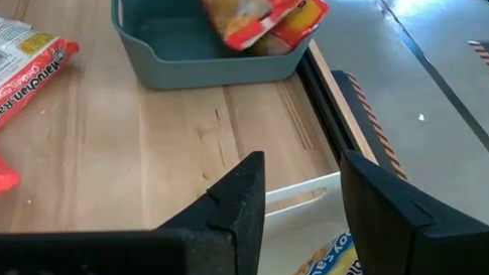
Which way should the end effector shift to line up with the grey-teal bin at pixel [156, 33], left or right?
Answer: Left.
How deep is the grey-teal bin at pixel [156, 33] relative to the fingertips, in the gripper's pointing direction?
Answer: Approximately 311mm.
